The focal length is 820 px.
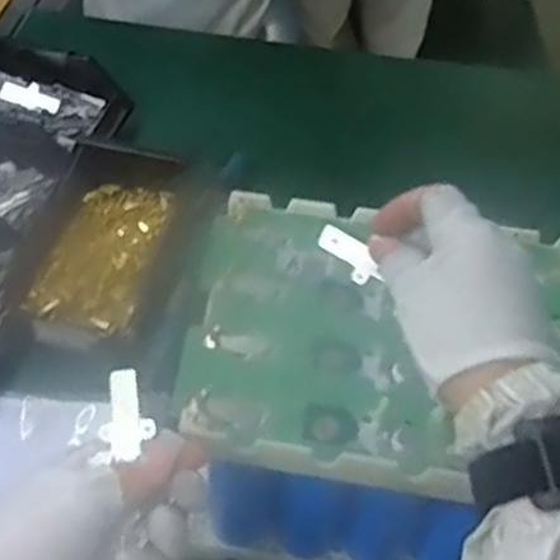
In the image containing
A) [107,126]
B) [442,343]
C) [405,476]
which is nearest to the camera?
[442,343]

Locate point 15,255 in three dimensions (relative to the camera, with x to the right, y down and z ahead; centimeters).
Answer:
(-20.8, -1.9, 63.2)

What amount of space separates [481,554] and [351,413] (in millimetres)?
105

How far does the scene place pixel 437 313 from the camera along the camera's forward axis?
392mm

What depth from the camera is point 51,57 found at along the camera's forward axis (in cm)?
75.6

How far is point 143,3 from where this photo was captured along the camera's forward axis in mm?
973

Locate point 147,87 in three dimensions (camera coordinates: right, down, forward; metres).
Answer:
(-0.136, -0.196, 0.812)

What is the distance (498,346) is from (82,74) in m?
0.51

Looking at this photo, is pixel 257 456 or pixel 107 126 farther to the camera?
pixel 107 126

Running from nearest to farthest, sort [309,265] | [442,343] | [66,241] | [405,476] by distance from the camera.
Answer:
[442,343], [405,476], [309,265], [66,241]

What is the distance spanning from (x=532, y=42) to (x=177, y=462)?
1888 mm

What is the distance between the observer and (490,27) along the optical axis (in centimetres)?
193.5

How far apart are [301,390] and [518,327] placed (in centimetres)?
13.0

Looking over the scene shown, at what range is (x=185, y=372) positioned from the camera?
45.8 centimetres

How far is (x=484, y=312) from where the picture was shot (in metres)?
0.38

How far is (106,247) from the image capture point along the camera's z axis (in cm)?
65.3

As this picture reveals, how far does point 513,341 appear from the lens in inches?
14.74

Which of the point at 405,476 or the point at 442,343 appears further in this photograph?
the point at 405,476

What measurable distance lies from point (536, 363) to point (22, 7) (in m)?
0.74

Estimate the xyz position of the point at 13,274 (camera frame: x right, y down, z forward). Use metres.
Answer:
(-0.206, -0.004, 0.620)

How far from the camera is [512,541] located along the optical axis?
1.168 ft

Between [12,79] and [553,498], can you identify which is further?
[12,79]
